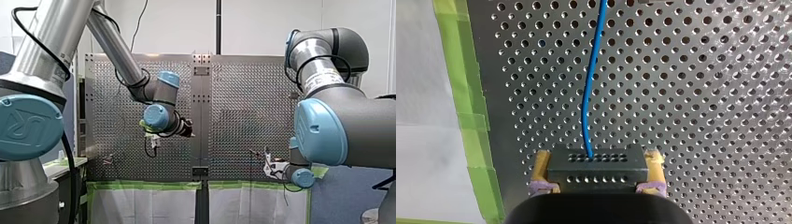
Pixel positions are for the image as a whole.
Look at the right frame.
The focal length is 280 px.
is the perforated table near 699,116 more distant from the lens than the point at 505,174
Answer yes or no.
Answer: No
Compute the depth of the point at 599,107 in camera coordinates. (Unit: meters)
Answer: Roughly 0.353 meters
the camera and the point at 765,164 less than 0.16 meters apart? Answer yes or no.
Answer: No
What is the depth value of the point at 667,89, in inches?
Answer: Roughly 13.0 inches
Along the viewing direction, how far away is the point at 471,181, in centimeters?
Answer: Roughly 43.5 centimeters
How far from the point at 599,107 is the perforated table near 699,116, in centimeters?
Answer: Roughly 12.2 centimeters
